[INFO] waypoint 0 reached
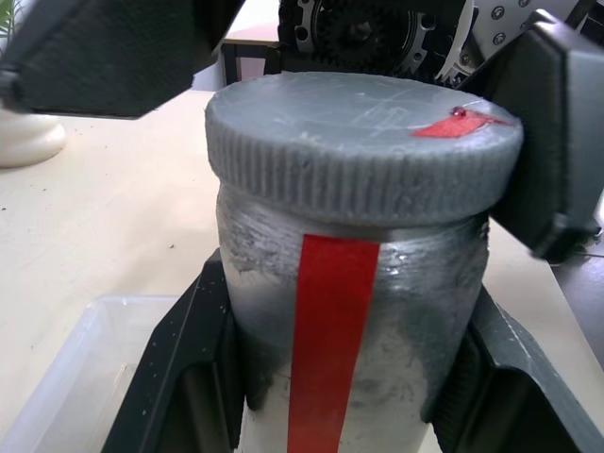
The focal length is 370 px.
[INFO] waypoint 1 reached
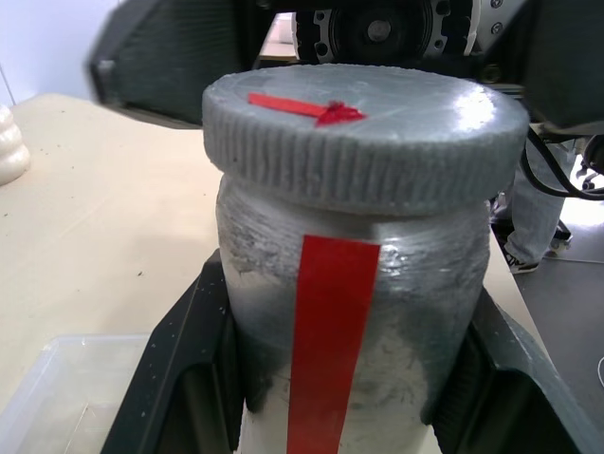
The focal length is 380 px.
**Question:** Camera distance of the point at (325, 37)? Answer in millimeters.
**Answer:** 120mm.

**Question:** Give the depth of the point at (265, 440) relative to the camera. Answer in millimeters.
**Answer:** 72mm.

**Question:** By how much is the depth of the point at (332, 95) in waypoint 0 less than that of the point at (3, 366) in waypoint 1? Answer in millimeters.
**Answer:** 158mm.

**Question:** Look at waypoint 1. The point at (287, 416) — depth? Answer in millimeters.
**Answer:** 65mm.

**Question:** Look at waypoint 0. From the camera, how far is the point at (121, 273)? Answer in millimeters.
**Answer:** 287mm.

